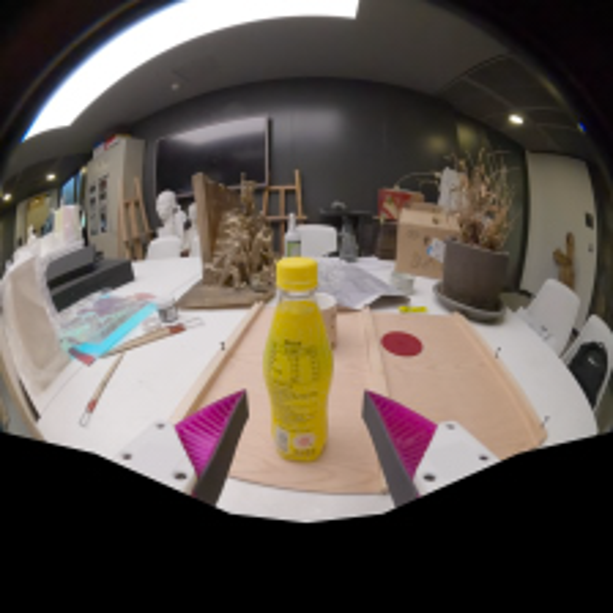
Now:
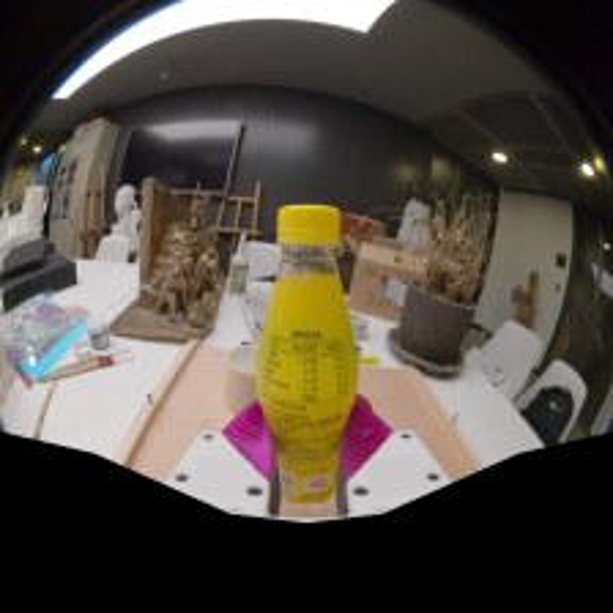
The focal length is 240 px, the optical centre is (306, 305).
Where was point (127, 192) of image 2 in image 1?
[167, 198]
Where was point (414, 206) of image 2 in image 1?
[449, 174]
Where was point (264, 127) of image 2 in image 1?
[289, 118]
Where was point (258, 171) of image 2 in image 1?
[294, 160]
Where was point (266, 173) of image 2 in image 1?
[302, 161]
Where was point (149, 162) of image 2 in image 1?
[183, 167]
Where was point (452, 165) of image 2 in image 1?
[477, 131]
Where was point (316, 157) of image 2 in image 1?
[346, 139]
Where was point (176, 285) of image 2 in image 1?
[238, 259]
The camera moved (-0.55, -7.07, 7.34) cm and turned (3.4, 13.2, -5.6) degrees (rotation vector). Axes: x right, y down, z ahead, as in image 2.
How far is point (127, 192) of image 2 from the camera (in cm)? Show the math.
In image 1: (167, 198)
Lens distortion: too large to triangulate
Estimated depth ≈ 170.8 cm
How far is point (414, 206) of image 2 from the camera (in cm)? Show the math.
In image 1: (449, 174)
Lens distortion: too large to triangulate
Estimated depth ≈ 210.6 cm
